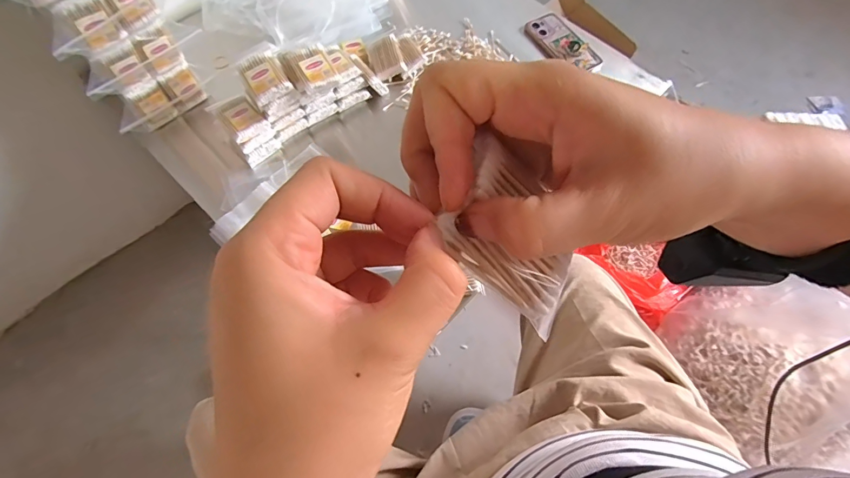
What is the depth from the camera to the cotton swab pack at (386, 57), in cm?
77.4
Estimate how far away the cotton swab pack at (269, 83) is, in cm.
62.5
